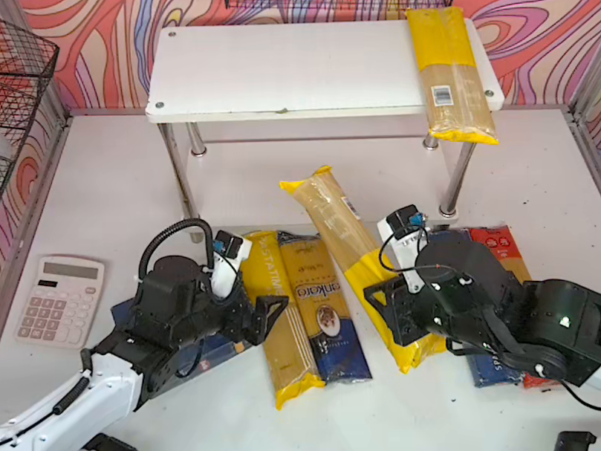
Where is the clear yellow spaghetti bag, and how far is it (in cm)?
(456, 100), 72.7 cm
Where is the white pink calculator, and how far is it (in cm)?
(60, 311), 90.4 cm
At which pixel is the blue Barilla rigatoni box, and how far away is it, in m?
(220, 345), 0.825 m
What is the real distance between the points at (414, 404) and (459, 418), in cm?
7.2
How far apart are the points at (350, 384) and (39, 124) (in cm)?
85.8
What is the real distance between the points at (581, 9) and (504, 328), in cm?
84.9
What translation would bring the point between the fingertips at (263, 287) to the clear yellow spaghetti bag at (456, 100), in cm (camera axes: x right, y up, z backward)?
26.6, 27.7, 12.0
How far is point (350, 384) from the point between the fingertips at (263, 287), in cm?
20.2
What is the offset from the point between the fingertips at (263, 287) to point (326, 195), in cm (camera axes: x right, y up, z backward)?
9.2, 15.0, 11.0
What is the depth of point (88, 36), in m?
1.12
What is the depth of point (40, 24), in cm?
108.9
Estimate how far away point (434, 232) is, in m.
0.99
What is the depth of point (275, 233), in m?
1.00
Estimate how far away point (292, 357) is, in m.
0.85
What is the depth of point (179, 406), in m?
0.84
